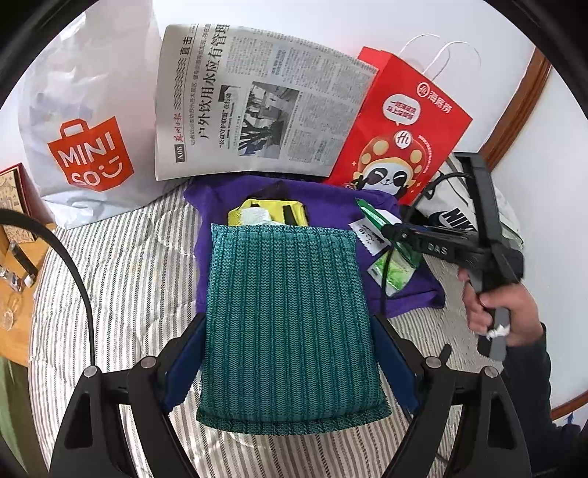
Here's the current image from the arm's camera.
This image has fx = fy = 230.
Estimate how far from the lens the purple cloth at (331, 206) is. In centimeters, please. 36.5
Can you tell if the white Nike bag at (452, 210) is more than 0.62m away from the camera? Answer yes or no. No
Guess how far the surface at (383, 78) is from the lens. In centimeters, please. 21.8
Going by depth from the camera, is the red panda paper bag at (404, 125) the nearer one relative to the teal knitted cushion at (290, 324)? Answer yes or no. No
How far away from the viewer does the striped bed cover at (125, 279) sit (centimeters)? 20.5
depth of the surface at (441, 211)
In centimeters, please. 39.9
